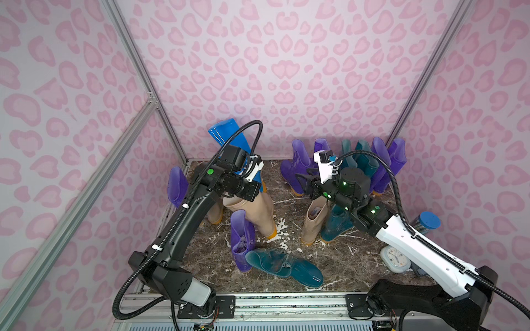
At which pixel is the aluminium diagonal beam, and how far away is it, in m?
(150, 105), 0.907 m
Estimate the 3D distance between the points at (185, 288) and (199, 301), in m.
0.190
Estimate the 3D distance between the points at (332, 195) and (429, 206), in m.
0.622
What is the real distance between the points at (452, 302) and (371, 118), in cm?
87.0
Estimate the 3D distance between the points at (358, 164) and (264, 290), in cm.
61.6
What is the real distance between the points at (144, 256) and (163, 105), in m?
0.820
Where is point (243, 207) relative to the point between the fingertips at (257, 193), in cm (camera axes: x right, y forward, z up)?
-4.6, -4.0, -4.2
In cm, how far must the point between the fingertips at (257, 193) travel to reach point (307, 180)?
20.9
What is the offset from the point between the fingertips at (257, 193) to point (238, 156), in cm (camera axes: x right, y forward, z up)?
-4.2, -17.2, 11.5
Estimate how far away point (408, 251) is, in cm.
46.2
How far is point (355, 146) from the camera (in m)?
0.946
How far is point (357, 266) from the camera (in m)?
0.844
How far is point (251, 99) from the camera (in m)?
0.993
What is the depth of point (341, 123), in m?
1.094
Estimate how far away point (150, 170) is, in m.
0.952
